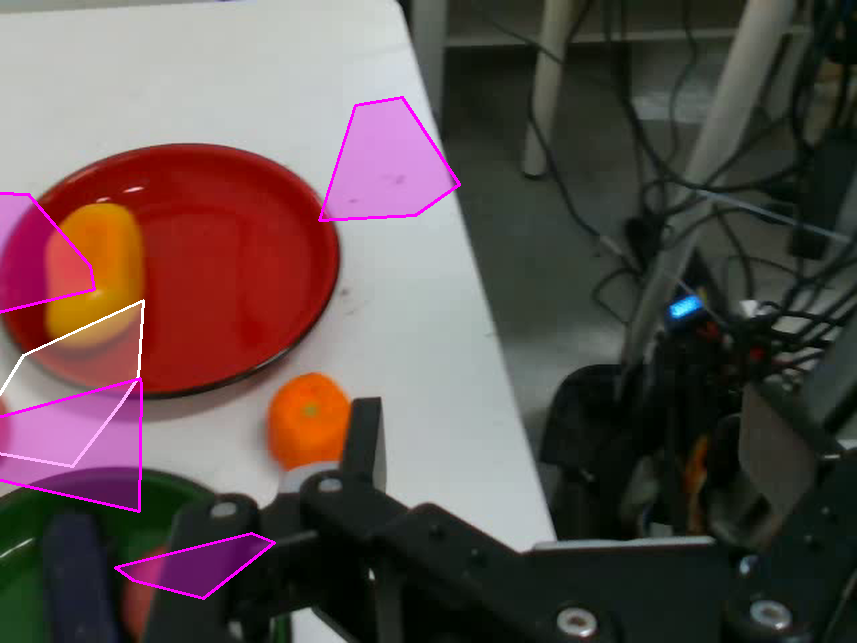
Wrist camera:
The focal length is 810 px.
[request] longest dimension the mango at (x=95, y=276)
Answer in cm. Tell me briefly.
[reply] The length of the mango at (x=95, y=276) is about 10.6 centimetres.
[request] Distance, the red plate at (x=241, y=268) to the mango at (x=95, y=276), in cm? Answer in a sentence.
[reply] The mango at (x=95, y=276) lies at a distance from the red plate at (x=241, y=268) of about 11.2 centimetres.
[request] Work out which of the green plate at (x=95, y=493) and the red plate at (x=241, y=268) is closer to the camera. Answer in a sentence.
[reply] For the green plate at (x=95, y=493) versus the red plate at (x=241, y=268), closer to the camera is the green plate.
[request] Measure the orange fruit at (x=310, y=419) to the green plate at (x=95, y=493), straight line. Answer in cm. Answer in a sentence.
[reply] The distance of the orange fruit at (x=310, y=419) from the green plate at (x=95, y=493) is about 13.4 centimetres.
